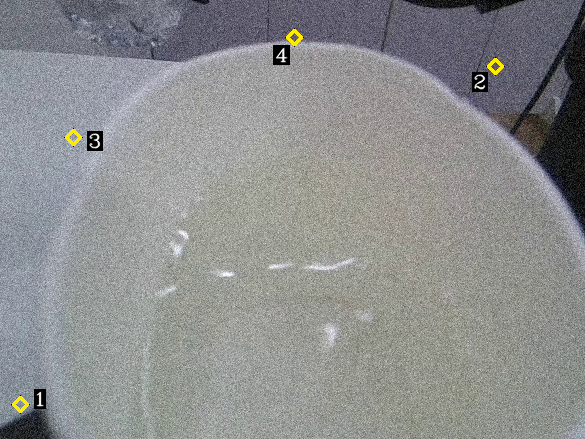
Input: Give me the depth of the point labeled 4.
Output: I'd say 151 cm.
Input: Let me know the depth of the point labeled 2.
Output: The point labeled 2 sits about 172 cm away.
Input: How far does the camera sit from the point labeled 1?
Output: About 25 cm.
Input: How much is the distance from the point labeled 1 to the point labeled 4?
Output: Somewhere around 144 cm.
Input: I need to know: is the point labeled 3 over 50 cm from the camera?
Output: no
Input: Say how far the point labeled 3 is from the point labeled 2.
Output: Approximately 169 cm.
